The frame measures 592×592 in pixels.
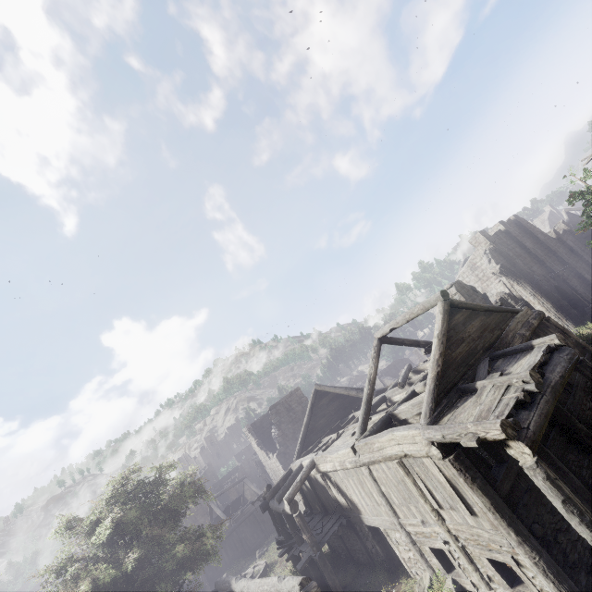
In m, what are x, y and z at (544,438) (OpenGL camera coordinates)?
(7.92, -4.56, -9.44)

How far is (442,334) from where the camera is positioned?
34.9 feet

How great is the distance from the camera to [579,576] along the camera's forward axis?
7301mm

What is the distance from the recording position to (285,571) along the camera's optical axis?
68.7 feet

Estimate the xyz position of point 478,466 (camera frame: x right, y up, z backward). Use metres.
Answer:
(5.09, -4.76, -8.25)

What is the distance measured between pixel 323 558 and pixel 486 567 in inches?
310

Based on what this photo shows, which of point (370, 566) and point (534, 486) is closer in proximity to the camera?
point (534, 486)

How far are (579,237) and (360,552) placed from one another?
145 feet

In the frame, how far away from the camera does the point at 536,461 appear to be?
6.40 m

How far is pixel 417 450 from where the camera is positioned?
9000mm

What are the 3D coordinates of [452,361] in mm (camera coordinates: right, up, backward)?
(5516, -2294, -10414)

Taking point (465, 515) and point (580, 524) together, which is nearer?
point (580, 524)

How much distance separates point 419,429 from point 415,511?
399 centimetres

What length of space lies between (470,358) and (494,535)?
513 centimetres

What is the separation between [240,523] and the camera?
32344 mm

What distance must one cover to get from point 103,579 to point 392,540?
1407 centimetres

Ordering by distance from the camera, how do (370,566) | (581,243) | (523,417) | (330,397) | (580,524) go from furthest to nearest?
1. (581,243)
2. (330,397)
3. (370,566)
4. (523,417)
5. (580,524)

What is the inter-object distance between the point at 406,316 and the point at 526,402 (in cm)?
613

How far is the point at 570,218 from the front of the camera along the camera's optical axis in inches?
1668

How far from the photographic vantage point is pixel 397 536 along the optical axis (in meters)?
11.7

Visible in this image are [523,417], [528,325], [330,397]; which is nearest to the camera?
[523,417]

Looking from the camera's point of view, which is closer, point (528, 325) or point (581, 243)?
point (528, 325)

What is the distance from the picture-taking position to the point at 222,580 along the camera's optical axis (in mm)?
14625
